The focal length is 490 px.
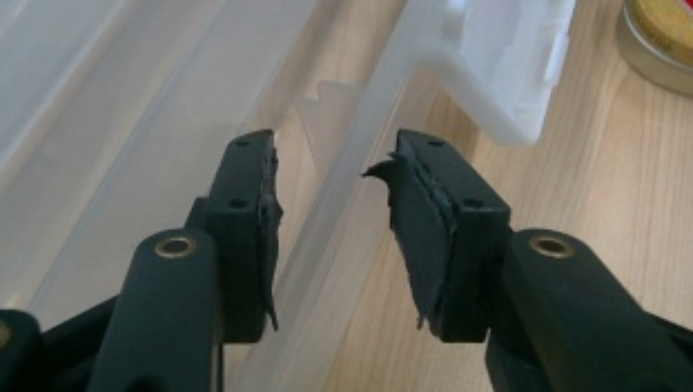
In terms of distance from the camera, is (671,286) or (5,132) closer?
(671,286)

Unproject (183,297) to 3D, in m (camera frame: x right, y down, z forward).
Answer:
(-0.021, 0.013, 0.062)

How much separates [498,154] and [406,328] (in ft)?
0.27

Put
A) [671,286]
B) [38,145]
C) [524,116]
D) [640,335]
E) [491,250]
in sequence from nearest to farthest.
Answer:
[640,335]
[491,250]
[524,116]
[671,286]
[38,145]

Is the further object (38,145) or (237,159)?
(38,145)

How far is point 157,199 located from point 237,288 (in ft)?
0.43

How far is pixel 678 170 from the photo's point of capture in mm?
197

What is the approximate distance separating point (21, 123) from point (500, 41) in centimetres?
21.1

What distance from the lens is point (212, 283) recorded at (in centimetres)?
6.5

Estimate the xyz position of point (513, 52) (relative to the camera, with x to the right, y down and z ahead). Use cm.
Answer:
(4.9, -4.3, 14.6)

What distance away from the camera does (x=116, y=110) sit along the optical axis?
0.21 metres

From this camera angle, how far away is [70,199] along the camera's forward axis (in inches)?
7.84

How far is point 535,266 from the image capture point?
0.230ft

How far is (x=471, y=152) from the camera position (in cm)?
20.8

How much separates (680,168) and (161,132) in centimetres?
21.0

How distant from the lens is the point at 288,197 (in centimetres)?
20.3

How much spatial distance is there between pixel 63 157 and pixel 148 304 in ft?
0.59

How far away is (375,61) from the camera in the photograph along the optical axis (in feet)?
0.77

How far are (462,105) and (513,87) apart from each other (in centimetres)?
1.6

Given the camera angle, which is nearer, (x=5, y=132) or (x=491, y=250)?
(x=491, y=250)

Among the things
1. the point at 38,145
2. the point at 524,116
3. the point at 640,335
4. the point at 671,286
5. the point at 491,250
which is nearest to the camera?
the point at 640,335

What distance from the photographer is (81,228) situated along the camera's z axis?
19.3 centimetres

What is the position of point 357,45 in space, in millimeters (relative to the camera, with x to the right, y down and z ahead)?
(5, -74, 237)
